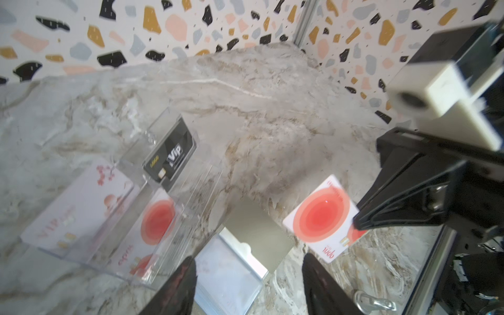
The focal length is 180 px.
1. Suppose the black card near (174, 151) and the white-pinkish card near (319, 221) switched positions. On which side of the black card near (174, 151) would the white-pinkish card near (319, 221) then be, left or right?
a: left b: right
a
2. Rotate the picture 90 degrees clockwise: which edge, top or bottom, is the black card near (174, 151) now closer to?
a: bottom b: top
b
